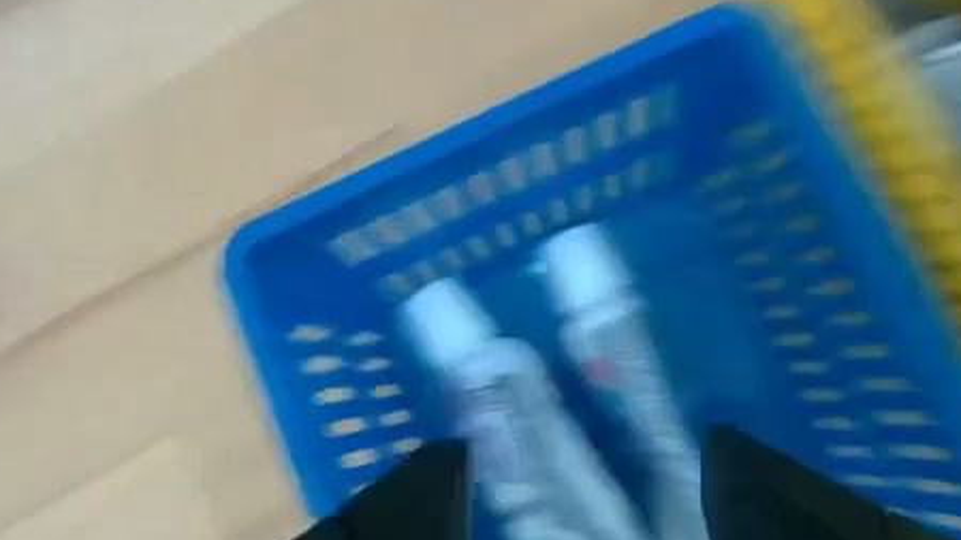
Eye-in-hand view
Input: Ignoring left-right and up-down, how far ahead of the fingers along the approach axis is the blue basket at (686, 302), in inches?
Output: approximately 2.6 in
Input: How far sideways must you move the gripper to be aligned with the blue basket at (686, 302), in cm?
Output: right 3.1 cm
